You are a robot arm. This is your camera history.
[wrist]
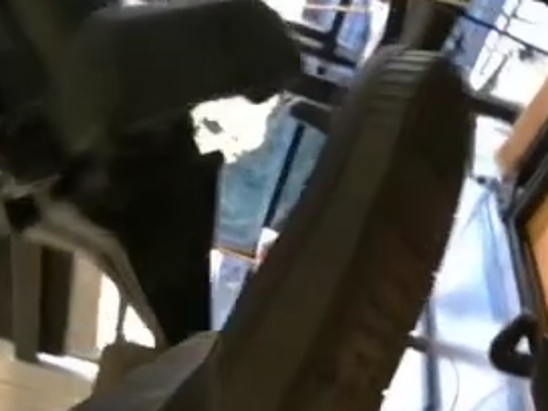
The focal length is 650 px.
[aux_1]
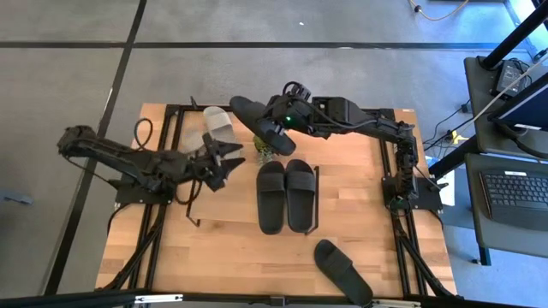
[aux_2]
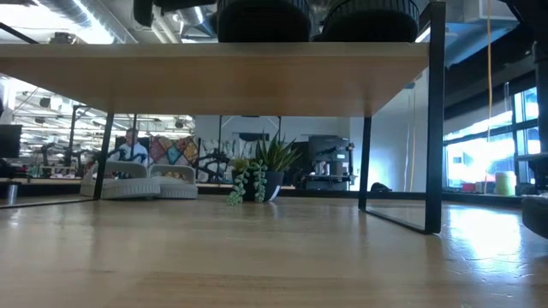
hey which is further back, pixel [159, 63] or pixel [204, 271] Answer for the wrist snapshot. pixel [204, 271]
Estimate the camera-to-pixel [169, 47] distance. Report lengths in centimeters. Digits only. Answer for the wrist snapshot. 15.9
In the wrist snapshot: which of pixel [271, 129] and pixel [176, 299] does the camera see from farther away pixel [271, 129]
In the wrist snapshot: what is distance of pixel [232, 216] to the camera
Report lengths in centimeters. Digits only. 409.2
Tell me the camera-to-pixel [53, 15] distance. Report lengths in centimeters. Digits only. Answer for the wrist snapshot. 21.4
